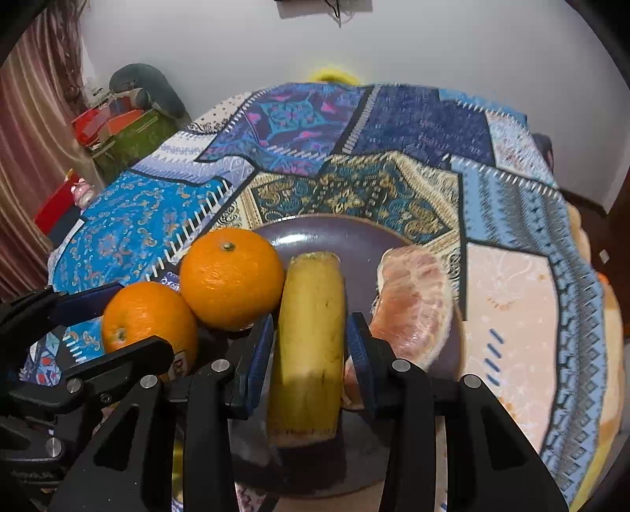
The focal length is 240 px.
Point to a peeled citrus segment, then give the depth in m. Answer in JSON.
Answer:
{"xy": [414, 303], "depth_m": 0.121}

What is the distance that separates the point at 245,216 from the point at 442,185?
206mm

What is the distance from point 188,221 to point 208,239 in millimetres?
104

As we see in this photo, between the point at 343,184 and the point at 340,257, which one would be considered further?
the point at 343,184

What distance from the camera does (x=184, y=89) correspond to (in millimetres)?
1019

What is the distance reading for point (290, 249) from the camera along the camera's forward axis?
7.30 inches

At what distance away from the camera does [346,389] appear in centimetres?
11.2

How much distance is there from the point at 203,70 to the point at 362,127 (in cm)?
122.3

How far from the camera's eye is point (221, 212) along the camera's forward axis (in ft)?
0.79

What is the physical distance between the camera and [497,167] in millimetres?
221

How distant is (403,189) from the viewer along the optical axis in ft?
0.74

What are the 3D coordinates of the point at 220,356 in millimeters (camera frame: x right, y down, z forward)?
(-57, 62, 144)

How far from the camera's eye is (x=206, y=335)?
6.02 inches

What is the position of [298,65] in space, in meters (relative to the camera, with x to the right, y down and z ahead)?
(-0.043, -0.914, 0.873)

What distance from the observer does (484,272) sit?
15.6 cm

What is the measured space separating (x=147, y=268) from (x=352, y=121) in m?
0.33

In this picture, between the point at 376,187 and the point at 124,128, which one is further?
the point at 124,128

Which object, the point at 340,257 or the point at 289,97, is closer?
the point at 340,257
